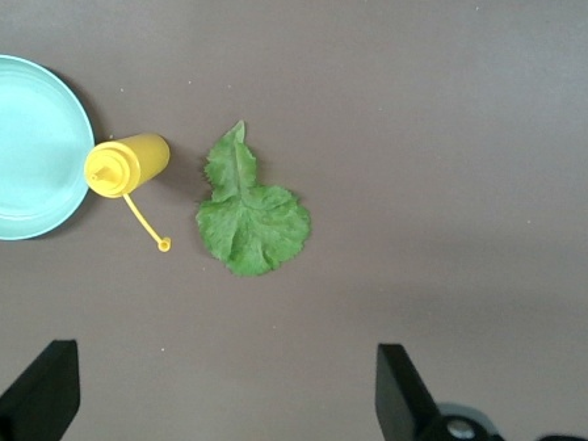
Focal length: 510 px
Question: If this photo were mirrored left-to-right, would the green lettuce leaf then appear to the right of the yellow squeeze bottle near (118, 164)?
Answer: No

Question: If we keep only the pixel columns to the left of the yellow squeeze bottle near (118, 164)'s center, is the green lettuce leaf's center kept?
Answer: No

